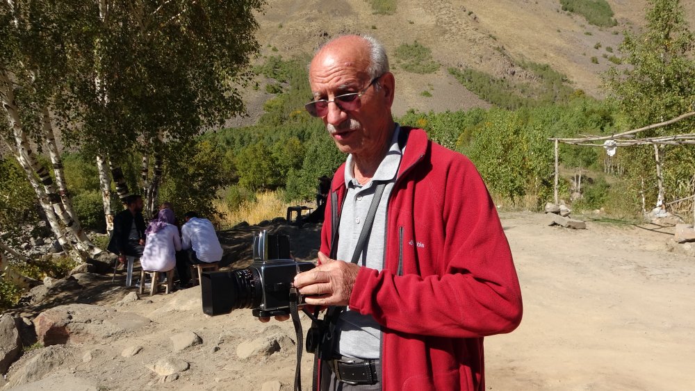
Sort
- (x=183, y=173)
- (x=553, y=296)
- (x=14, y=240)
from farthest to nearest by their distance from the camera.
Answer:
1. (x=183, y=173)
2. (x=14, y=240)
3. (x=553, y=296)

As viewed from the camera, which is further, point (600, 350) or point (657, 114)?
point (657, 114)

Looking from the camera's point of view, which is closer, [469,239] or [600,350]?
[469,239]

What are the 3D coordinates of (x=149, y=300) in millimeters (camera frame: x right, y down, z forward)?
(-2822, 1493, 6824)

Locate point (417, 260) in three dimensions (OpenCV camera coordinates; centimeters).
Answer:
(20, 18, 136)

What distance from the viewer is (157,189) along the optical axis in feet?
32.0

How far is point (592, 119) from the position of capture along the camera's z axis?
3244cm

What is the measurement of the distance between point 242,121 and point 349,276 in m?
59.3

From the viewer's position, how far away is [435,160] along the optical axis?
1361 mm

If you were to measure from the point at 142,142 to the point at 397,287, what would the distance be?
37.5ft

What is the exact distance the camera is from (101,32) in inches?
298

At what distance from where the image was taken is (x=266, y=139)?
3988cm

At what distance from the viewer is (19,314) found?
6891 millimetres

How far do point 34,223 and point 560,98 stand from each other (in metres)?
70.3

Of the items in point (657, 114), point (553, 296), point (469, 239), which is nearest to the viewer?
point (469, 239)

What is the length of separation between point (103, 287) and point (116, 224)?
1251 mm

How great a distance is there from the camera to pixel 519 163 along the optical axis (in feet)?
51.1

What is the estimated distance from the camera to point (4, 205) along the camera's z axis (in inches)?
336

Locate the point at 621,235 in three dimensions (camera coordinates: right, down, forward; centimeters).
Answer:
(597, 88, 1045)

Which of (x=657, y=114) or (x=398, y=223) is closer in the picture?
(x=398, y=223)

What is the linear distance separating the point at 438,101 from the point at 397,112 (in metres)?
8.05

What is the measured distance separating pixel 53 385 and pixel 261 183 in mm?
22584

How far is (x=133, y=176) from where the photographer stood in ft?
38.7
